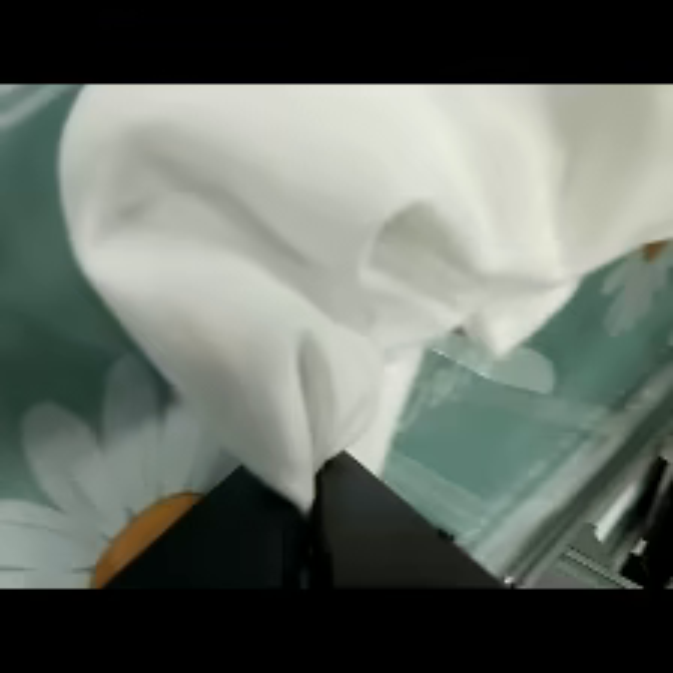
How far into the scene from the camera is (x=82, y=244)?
128 millimetres

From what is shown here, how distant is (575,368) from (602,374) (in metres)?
0.05

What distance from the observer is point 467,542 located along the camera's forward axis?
34.3 centimetres

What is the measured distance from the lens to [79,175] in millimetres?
123

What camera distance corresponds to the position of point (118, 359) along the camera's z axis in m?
0.14

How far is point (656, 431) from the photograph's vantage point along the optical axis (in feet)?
1.81

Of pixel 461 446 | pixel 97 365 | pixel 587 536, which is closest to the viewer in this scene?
pixel 97 365

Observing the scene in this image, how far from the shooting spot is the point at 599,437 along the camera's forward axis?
449mm

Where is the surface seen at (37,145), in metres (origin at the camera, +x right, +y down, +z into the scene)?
(-0.045, -0.033, 0.117)

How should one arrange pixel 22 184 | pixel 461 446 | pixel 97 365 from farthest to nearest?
1. pixel 461 446
2. pixel 97 365
3. pixel 22 184

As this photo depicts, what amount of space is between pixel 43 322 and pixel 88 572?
0.06 metres

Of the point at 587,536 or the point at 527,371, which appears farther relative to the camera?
the point at 587,536

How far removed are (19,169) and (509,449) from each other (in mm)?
271

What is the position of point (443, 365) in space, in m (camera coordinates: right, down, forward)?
(0.046, 0.006, 0.254)

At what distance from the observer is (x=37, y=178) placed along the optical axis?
11.9cm

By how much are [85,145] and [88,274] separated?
0.90 inches

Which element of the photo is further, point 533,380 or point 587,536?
point 587,536

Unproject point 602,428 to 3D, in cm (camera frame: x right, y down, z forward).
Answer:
(17.8, 5.0, 44.5)

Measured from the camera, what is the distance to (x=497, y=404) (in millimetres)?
305

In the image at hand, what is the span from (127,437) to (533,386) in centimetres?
22.3

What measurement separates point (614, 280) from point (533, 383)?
2.98 inches

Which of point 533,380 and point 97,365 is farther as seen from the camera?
point 533,380

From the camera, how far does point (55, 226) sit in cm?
12.4
